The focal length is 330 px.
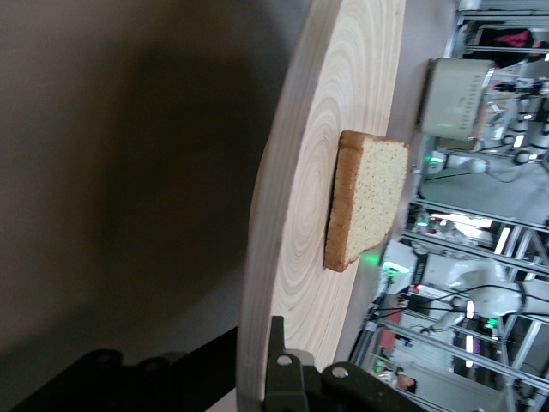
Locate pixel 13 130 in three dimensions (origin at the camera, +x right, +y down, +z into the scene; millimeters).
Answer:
(-77, -23, 97)

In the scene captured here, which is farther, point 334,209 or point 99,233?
point 334,209

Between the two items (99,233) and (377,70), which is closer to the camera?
(99,233)

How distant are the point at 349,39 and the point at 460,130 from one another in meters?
1.04

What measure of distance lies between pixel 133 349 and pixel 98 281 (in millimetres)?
48

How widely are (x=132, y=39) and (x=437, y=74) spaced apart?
3.648 ft

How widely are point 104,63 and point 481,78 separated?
1140 mm

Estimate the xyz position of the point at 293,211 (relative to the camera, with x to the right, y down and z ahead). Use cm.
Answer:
(0.9, 0.1, 17.4)

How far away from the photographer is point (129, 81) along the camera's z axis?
0.13m

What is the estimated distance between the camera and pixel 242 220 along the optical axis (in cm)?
23.1

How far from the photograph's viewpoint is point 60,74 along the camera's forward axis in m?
0.10

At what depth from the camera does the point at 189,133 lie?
0.534ft

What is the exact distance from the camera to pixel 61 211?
0.11 m

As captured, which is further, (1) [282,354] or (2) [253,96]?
(2) [253,96]

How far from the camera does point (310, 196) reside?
195mm

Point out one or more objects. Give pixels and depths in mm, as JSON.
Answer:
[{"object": "plate", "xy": [342, 126], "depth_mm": 220}, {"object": "bread", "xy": [373, 197], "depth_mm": 260}]

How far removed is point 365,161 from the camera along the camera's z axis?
228mm

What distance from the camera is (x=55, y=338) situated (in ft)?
0.41
